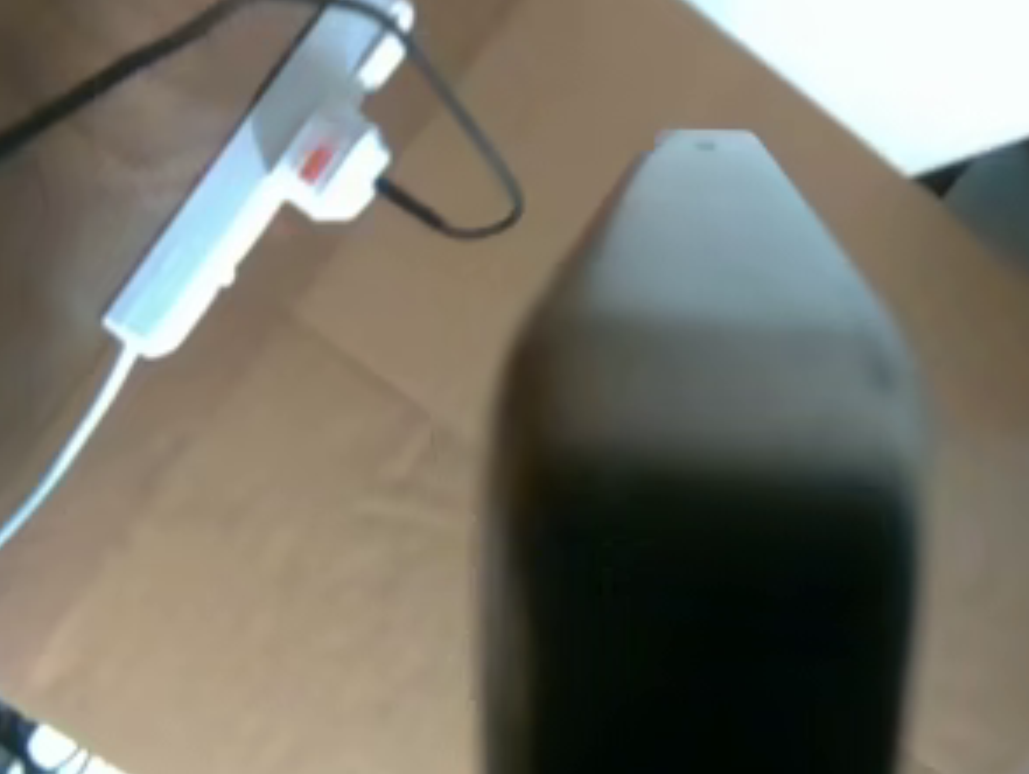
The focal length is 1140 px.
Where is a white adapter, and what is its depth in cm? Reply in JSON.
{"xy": [309, 152], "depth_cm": 50.4}
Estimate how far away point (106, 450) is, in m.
0.711
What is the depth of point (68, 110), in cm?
35.8
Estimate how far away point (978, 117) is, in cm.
79.1
